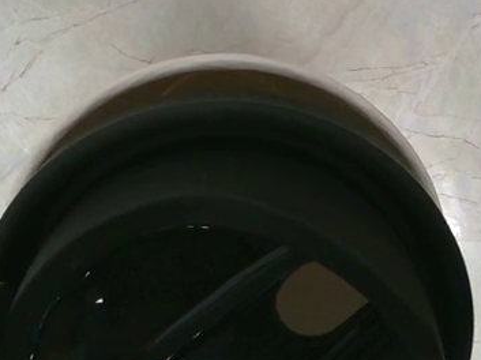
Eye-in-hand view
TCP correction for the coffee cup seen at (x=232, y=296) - Left: 0.4 centimetres, up: 1.1 centimetres
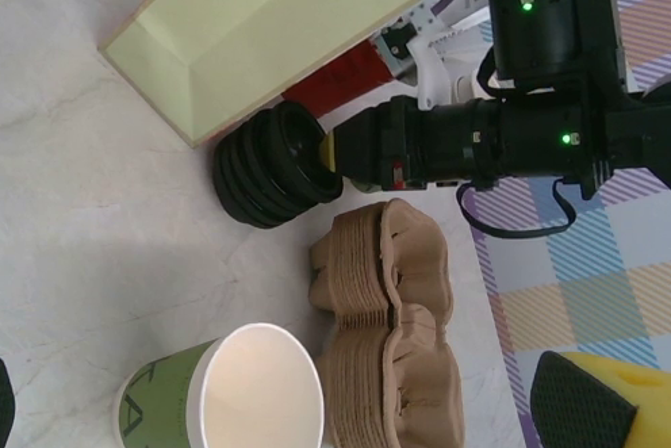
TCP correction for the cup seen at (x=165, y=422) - Left: 5.3 centimetres, down: 16.1 centimetres
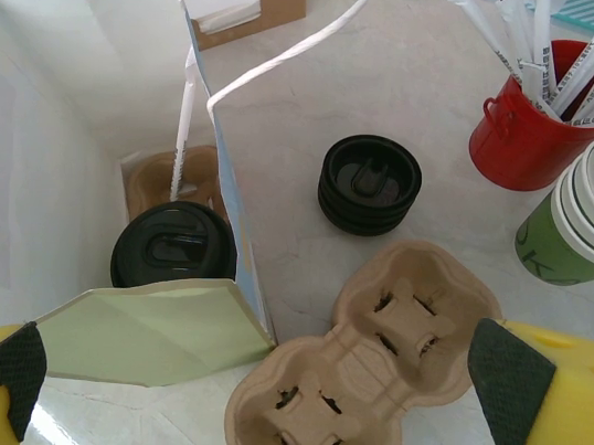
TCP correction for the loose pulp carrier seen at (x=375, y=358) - Right: 8.6 centimetres, down: 17.0 centimetres
